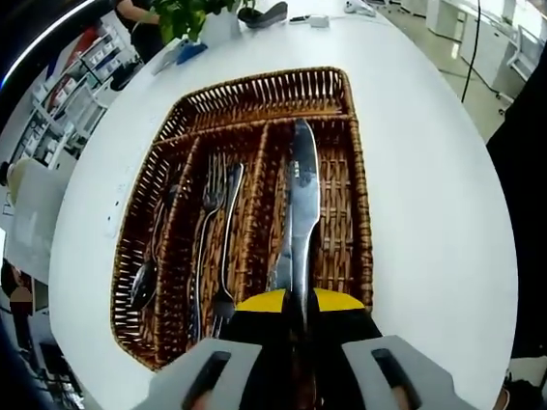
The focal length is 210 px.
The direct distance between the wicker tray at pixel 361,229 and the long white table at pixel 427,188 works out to 11.3 cm.
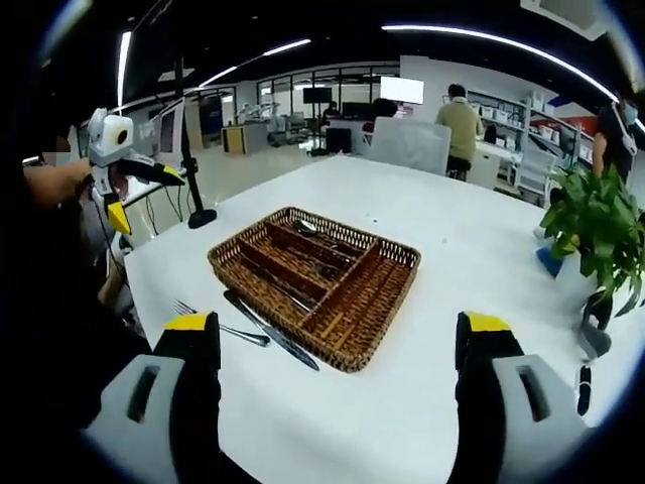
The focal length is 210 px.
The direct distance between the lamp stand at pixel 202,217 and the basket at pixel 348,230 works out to 44.3 cm.
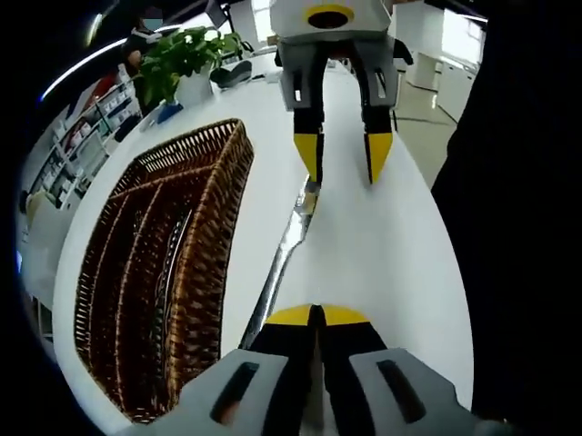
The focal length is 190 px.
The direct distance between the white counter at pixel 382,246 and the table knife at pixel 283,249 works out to 8.3 cm.
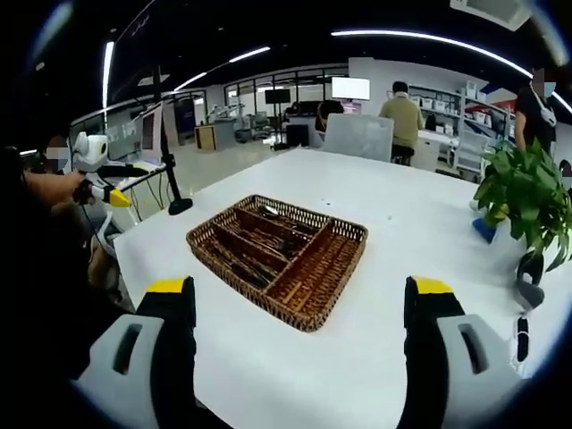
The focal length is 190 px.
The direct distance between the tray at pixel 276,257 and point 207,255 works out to 13.8 cm.
